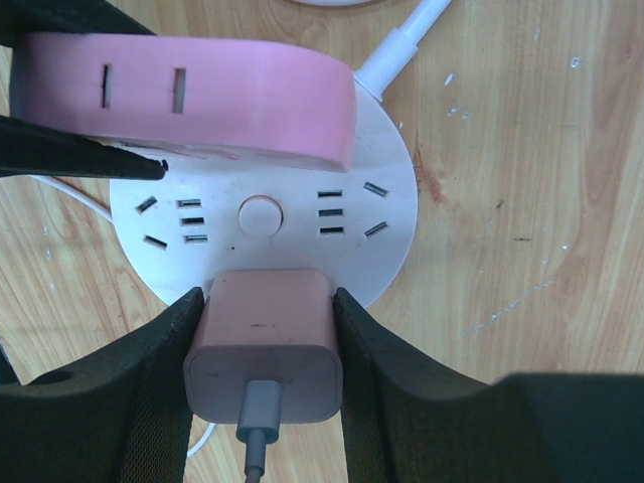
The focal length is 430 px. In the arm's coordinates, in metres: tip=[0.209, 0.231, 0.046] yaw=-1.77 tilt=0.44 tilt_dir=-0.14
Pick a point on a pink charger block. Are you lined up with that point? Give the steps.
Pink charger block: at (200, 98)
Spot straight below the gripper: (269, 296)
Error right in the image ≈ -0.006 m
Error up in the image ≈ 0.071 m
Image right, in the arm's axes = (cos(yaw), sin(yaw)) = (cos(-1.77), sin(-1.77)) = (-0.198, -0.980)
Image up, in the arm's axes = (-sin(yaw), cos(yaw)) = (0.980, -0.198)
Move = error right × image right + error up × image up = -0.006 × (-0.198, -0.980) + 0.071 × (0.980, -0.198) = (0.071, -0.008) m
Goal = tip + move = (0.209, 0.231) + (0.071, -0.008) = (0.280, 0.223) m
Length of the move = √(0.071² + (-0.008)²) = 0.071 m
Lined up (within 0.02 m)? 0.071 ≥ 0.02, so no
